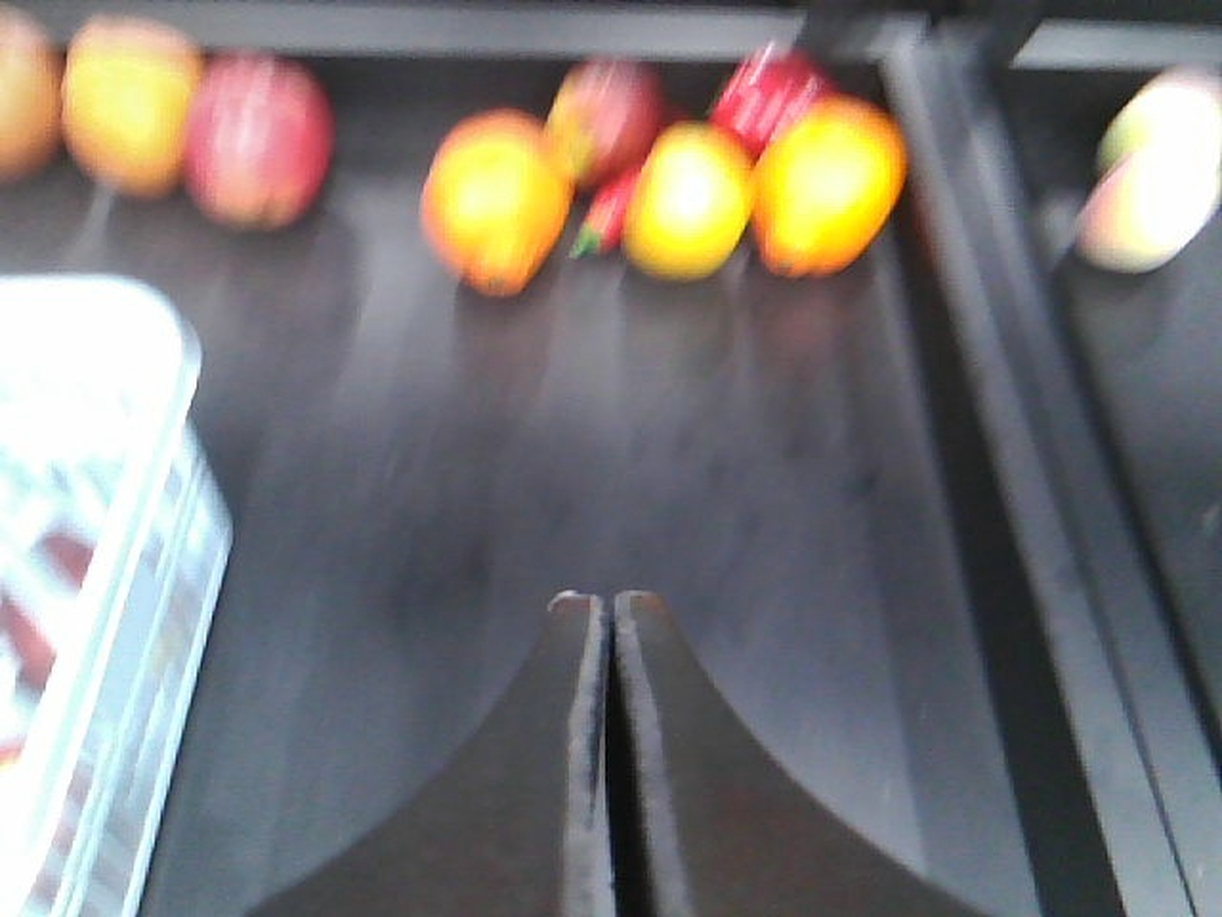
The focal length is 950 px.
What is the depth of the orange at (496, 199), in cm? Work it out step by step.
Real span ≈ 8.9 cm
Opposite edges: (432, 167), (560, 231)
Span in pixels = sqrt((560 - 432)^2 + (231 - 167)^2) = 143 px
Distance from the camera = focal length * real span / span in pixels = 950 * 8.9 / 143 = 59.1 cm
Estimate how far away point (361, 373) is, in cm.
59.0
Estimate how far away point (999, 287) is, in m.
0.55
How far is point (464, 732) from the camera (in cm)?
44.8
